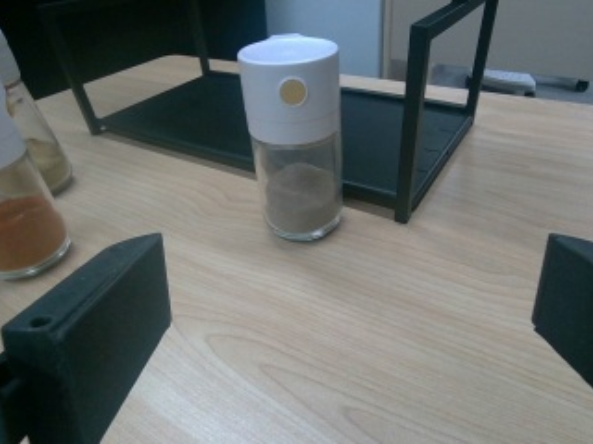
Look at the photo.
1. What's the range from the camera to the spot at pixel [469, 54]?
149.3 cm
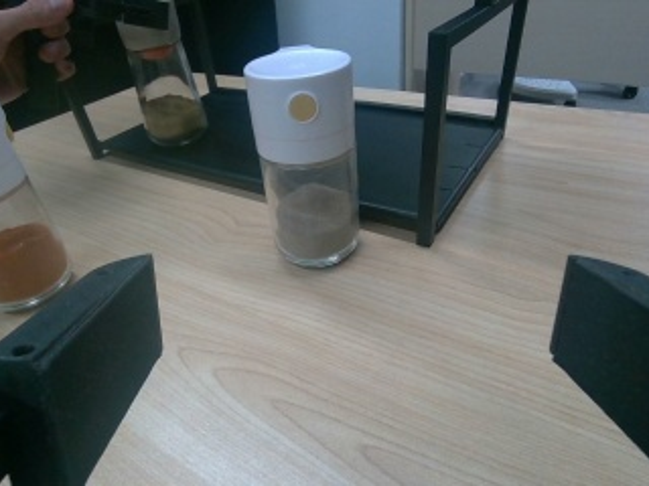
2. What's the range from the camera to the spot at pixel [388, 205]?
34.5 cm
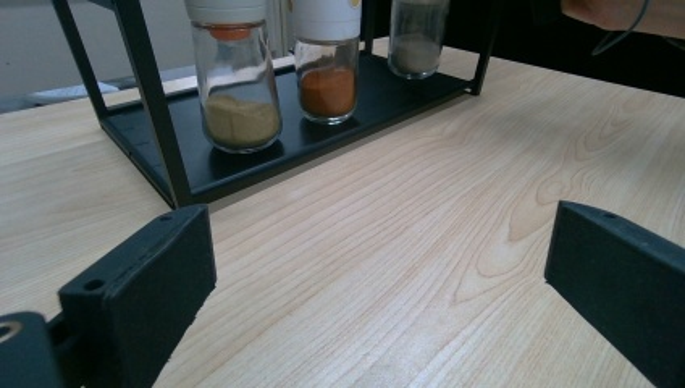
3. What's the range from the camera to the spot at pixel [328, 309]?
18.5 cm
